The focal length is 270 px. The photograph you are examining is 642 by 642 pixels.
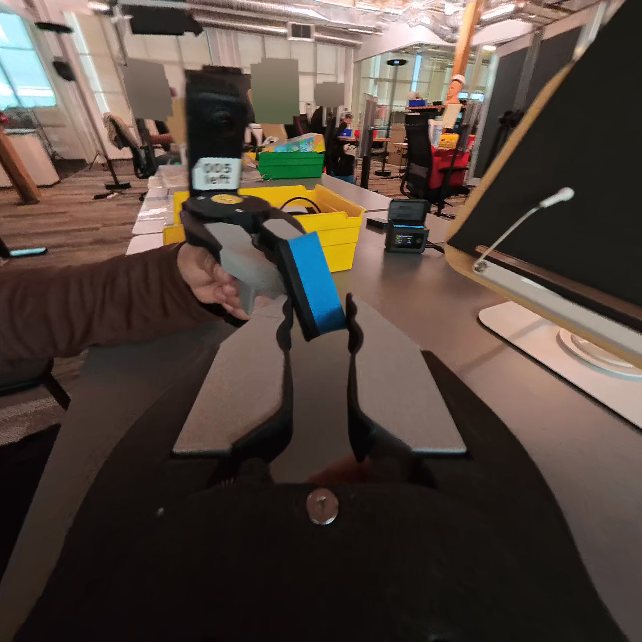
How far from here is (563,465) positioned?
20.7cm

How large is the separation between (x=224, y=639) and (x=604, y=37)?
468 mm

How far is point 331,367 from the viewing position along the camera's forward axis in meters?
0.285

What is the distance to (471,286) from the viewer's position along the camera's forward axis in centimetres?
43.2

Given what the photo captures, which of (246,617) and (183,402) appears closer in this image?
(246,617)

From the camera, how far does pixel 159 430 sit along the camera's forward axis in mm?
67

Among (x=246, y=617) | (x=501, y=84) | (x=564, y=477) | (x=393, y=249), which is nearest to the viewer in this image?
(x=246, y=617)

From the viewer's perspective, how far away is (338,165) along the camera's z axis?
3989 millimetres

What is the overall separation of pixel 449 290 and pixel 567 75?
252 millimetres

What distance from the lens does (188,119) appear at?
19.7 centimetres

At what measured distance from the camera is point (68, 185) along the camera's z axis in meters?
4.337

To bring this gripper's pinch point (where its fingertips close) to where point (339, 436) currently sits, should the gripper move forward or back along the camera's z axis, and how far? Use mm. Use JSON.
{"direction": "forward", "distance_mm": 70}

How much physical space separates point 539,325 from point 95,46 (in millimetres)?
7546

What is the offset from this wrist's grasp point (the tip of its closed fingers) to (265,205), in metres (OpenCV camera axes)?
(-0.050, -0.092, 0.094)

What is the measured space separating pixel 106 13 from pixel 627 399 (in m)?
7.228

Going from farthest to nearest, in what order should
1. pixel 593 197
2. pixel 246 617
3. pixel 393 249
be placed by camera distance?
pixel 393 249 > pixel 593 197 > pixel 246 617

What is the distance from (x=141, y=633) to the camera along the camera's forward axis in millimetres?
37

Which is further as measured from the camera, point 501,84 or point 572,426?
point 501,84

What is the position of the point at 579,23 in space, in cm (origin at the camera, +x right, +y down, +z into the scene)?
(48.6, -55.9, 50.6)

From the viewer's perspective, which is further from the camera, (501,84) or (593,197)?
(501,84)

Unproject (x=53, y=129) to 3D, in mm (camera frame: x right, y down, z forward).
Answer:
(-4552, -3260, 4587)

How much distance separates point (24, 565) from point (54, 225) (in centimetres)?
406.3

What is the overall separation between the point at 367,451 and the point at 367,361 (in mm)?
27

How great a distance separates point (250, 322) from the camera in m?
0.108

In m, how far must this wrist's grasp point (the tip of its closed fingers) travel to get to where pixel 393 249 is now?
0.424

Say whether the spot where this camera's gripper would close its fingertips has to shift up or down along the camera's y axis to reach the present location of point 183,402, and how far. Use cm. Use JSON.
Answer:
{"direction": "down", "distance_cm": 3.6}

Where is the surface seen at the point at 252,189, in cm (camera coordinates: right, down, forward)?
(-13.0, -25.2, 51.6)
